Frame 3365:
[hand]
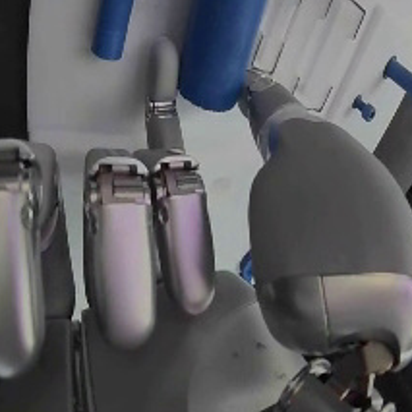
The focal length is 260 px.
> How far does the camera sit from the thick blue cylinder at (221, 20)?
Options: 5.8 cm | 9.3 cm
9.3 cm
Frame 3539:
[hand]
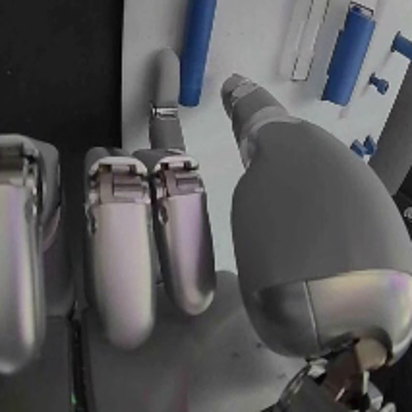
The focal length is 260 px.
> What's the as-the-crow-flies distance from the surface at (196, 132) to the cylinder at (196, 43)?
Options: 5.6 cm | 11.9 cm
5.6 cm
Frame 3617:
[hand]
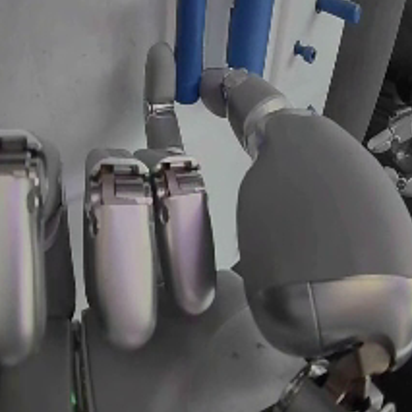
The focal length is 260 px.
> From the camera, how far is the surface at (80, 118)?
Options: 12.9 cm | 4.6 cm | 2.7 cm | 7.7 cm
12.9 cm
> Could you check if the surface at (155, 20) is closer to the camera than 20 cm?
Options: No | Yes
Yes
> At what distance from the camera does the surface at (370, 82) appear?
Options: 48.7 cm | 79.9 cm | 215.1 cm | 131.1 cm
48.7 cm
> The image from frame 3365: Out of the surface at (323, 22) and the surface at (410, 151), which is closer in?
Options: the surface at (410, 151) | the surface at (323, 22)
the surface at (323, 22)
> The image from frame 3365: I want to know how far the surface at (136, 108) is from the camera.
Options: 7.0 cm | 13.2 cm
13.2 cm
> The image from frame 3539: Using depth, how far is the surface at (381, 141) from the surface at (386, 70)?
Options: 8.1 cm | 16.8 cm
16.8 cm
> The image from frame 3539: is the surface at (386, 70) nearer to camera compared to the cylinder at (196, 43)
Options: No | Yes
No
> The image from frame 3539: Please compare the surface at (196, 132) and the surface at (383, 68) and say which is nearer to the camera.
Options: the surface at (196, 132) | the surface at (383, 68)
the surface at (196, 132)
